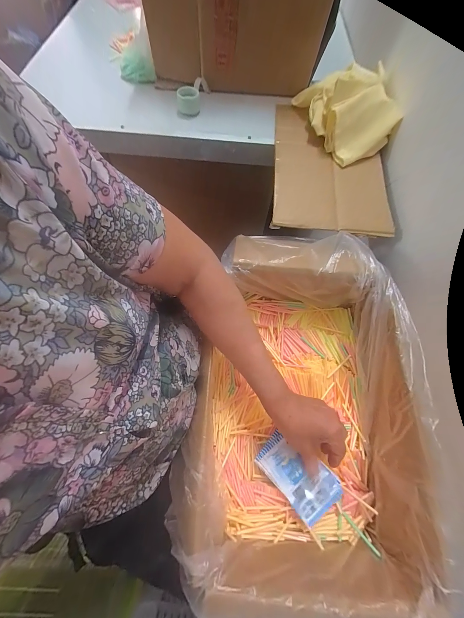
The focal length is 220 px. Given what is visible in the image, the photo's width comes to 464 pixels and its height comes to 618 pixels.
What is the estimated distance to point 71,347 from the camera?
155mm

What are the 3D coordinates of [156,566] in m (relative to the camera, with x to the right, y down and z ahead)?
(-0.106, 0.360, 0.313)

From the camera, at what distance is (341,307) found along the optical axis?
0.46 m

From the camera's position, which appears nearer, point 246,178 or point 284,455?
point 284,455

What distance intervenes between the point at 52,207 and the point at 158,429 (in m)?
0.24

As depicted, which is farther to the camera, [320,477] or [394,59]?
[394,59]

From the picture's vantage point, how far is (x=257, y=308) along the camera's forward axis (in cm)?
45.3

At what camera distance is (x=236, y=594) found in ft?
0.73

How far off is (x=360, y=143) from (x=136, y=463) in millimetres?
667

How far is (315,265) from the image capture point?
36.9 centimetres

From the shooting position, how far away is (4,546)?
15.2cm

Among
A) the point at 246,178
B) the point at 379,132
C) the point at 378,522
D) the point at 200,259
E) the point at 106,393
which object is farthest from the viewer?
the point at 246,178

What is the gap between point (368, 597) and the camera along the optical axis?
0.754 ft

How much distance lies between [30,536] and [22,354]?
0.15 metres

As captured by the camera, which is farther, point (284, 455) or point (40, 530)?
point (284, 455)

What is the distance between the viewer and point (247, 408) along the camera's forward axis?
1.272 feet

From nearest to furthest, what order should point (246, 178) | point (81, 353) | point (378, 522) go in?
1. point (81, 353)
2. point (378, 522)
3. point (246, 178)

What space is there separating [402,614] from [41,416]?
1.239 ft

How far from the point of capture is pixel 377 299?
0.35 m

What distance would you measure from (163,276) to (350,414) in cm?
38.7

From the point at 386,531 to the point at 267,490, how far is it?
164 mm

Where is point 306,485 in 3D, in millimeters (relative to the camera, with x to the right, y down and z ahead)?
(107, 256, 323)

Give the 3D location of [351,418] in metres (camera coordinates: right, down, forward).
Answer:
(0.208, 0.190, 0.388)
